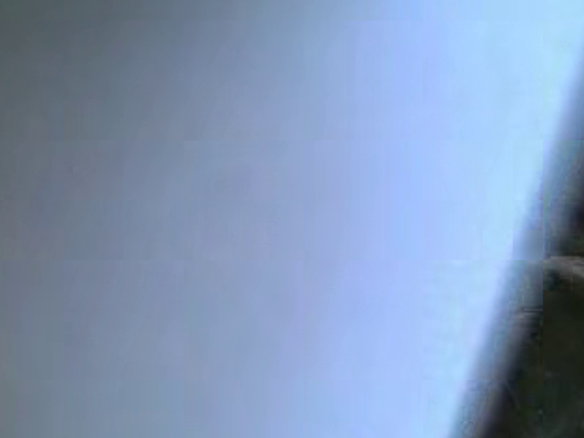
Find the depth of the surface at x=444, y=105.
Approximately 69 mm
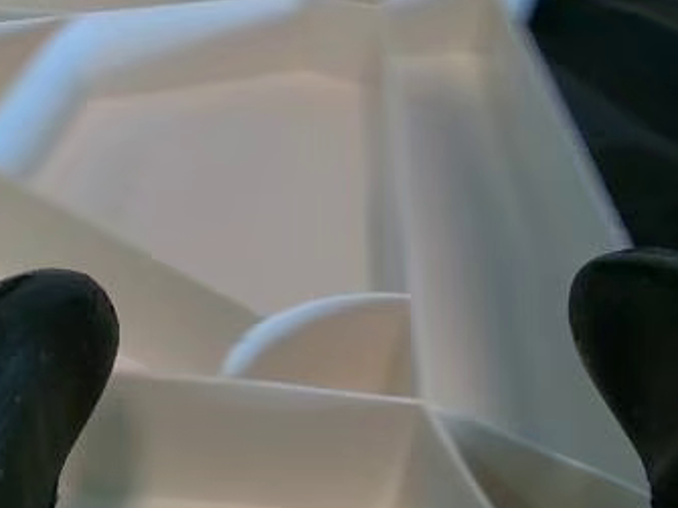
Find the depth of the surface at x=610, y=351.
Approximately 97 mm
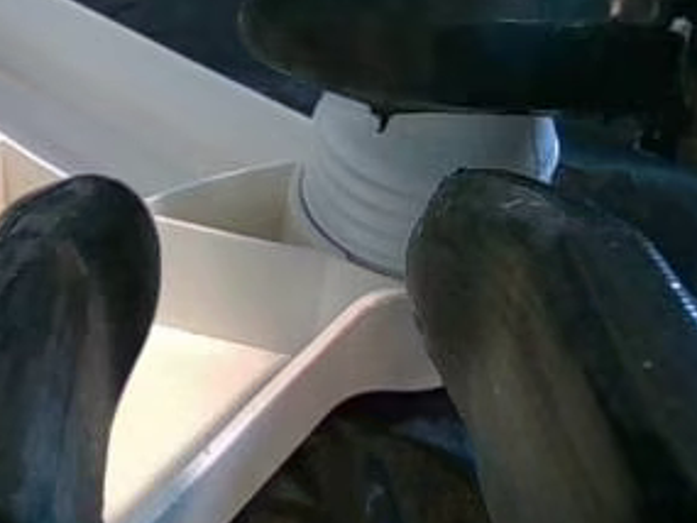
Find the depth of the surface at x=377, y=331.
Approximately 182 mm
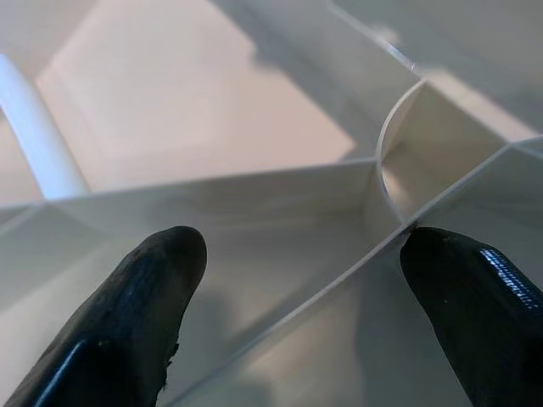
Find the depth of the surface at x=355, y=382.
Approximately 94 mm
